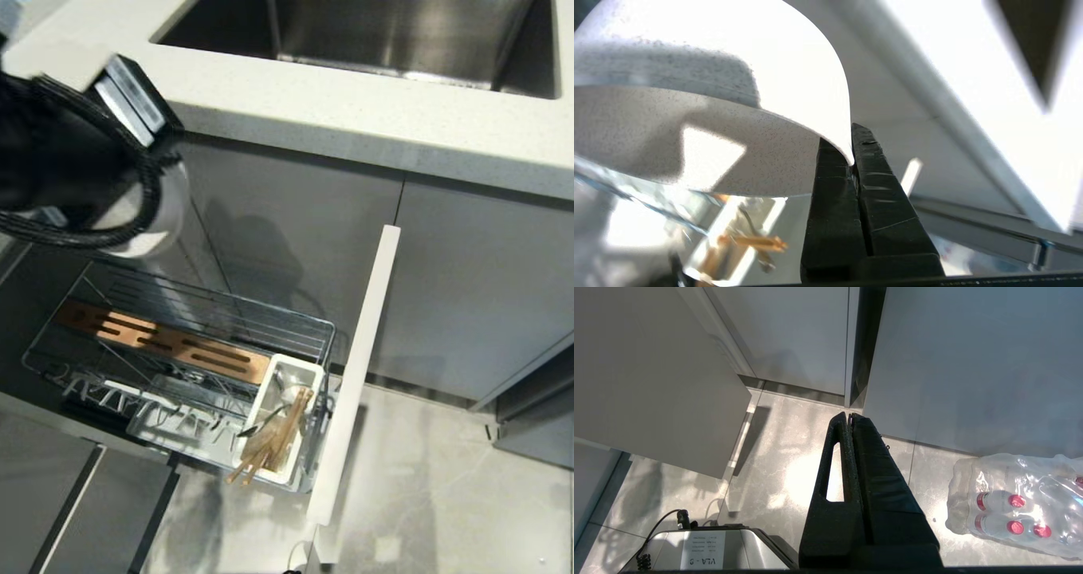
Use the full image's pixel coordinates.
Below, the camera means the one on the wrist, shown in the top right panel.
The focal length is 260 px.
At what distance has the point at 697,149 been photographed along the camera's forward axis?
0.180 m

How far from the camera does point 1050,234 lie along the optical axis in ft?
1.510

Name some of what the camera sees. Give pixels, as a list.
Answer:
- white bowl [713, 120]

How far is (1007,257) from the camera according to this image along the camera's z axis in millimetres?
507

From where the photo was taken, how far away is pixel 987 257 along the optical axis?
54.6 cm

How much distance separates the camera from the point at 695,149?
0.178m
